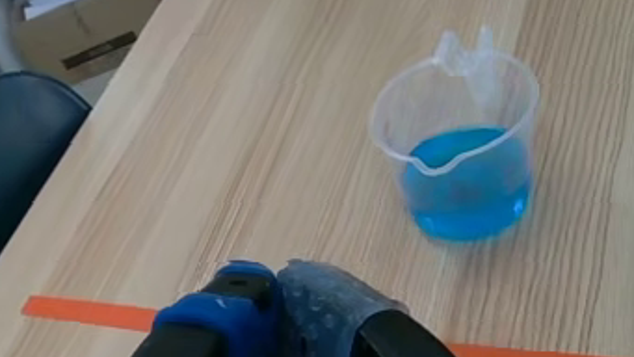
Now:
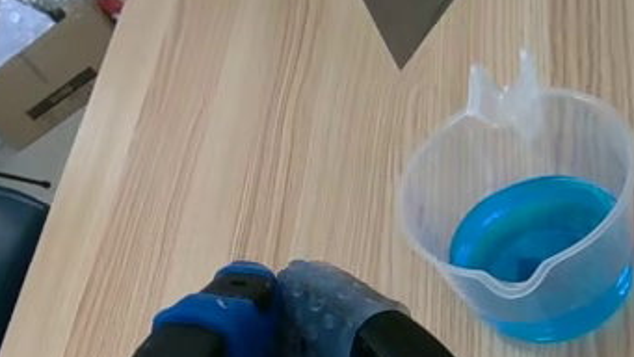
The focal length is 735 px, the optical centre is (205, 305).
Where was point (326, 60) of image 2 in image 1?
[345, 29]
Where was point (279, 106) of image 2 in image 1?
[300, 58]
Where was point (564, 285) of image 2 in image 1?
[469, 179]
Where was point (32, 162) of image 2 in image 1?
hidden
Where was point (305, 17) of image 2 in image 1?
out of view
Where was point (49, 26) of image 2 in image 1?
out of view
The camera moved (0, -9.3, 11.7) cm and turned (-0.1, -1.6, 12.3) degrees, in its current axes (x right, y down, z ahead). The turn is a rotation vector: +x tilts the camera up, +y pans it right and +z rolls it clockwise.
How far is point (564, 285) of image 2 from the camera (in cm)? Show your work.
In image 1: (469, 179)
Lens distortion: small
With the camera's turn undone = (469, 179) rotated by (0.1, 1.6, -12.3) degrees = (459, 120)
Shift in y = 120 - 285 = -165 px
Pixels from centre = 120 - 305 = -185 px
Depth = (focal length * move down - pixels from centre * move ahead) / shift = (735 * (-9.3) - (-185) * 11.7) / (-165) = (-6835.5 - (-2164.5)) / (-165) = -4671 / (-165) = 28.3 cm
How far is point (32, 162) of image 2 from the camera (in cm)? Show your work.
In image 1: hidden, so can't triangulate
Estimated depth ~ 222.1 cm
